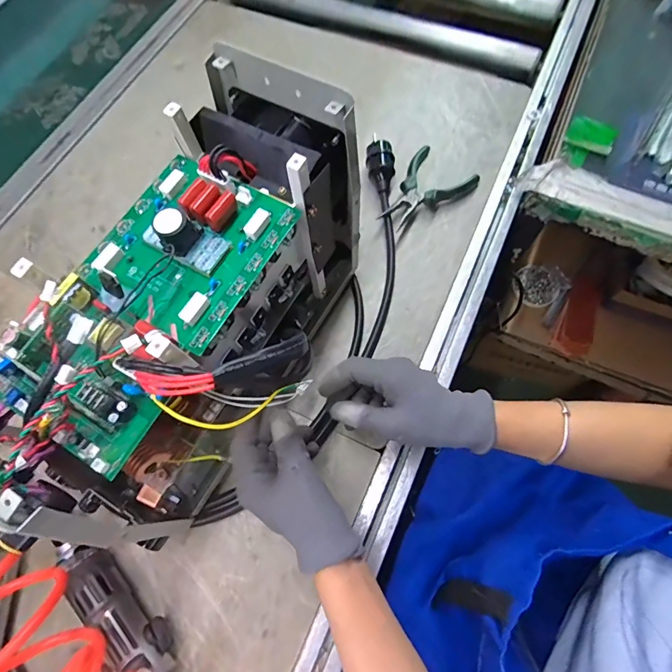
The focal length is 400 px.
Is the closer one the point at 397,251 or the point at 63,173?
the point at 397,251

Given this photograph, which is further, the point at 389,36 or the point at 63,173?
the point at 389,36

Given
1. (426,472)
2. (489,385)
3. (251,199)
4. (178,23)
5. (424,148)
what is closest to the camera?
(251,199)

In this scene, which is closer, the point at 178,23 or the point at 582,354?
the point at 178,23

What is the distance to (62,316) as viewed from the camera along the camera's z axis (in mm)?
272

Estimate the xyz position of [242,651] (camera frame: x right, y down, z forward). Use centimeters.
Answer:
(-8.8, 29.5, 37.5)

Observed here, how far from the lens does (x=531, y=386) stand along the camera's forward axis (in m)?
1.142

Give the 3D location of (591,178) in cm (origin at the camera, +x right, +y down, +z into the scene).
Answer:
(33.2, -20.4, 52.2)

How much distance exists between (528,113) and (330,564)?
657 millimetres

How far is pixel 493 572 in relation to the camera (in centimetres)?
40.2

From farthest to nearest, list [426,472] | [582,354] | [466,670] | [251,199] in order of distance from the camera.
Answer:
[582,354] → [426,472] → [466,670] → [251,199]

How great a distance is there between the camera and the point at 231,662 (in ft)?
1.220

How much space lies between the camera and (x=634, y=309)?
847mm

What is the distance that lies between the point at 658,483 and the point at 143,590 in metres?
0.490

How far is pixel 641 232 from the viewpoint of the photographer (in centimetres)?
50.6

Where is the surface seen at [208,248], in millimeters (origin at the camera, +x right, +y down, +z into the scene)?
(-96, -66, 302)

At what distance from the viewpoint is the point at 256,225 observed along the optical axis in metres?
0.305

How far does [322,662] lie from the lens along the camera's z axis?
37.7 cm

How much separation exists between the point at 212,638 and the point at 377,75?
0.758 metres

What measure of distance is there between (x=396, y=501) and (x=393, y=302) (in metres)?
0.226

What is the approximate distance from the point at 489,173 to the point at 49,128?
67.6cm

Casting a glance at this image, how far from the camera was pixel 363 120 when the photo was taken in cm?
62.8

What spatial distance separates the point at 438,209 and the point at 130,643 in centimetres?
57.7
